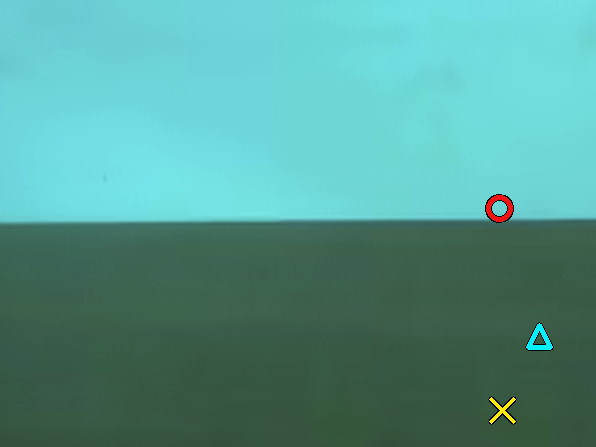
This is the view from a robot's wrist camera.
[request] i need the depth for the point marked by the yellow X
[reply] About 422 mm from the camera.
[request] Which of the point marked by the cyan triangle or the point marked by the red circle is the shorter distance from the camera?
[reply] Pretty sure it's the point marked by the cyan triangle.
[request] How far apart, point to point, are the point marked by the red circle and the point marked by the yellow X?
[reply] It comes to 224 mm.
